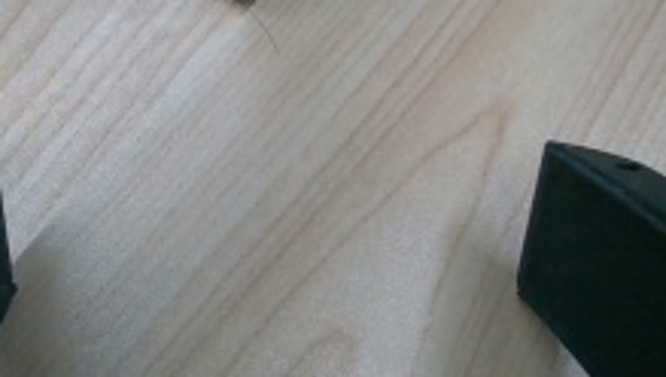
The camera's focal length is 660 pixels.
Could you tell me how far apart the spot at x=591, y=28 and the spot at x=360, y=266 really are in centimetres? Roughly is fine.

7 cm.

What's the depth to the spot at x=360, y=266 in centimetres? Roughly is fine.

10 cm.

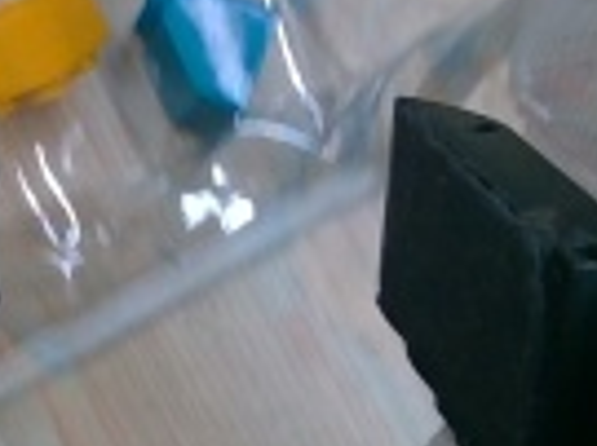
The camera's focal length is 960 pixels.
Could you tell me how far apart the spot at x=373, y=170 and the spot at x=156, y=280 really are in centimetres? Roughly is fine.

7 cm.

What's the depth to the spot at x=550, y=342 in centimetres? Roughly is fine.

8 cm.

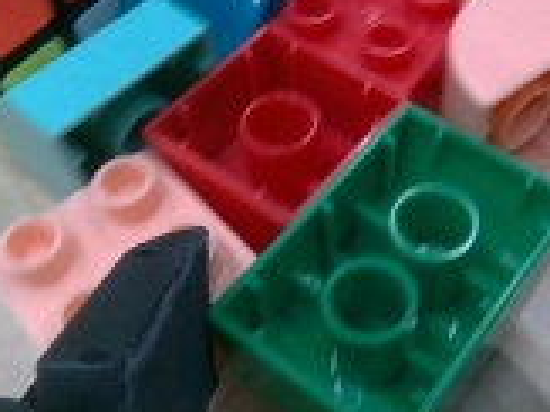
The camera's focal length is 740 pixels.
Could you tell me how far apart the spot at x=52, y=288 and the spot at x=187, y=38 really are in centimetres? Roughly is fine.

4 cm.

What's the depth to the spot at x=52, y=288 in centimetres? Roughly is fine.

9 cm.

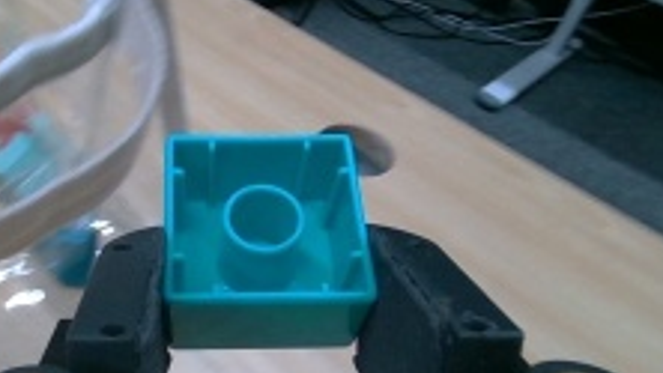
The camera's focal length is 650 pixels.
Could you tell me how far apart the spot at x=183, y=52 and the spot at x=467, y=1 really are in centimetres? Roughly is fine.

179 cm.

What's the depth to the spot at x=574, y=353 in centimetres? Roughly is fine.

35 cm.

